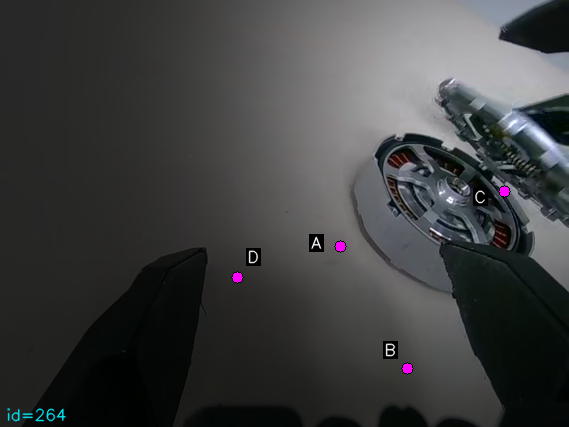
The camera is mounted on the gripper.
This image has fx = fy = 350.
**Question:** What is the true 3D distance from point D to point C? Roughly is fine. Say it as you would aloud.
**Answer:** Sixteen centimetres.

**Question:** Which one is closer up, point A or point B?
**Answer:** Point B.

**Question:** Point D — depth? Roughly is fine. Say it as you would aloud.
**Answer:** Thirteen centimetres.

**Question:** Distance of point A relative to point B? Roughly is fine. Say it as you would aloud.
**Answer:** Six centimetres.

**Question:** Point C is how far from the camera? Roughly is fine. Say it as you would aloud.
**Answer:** Nineteen centimetres.

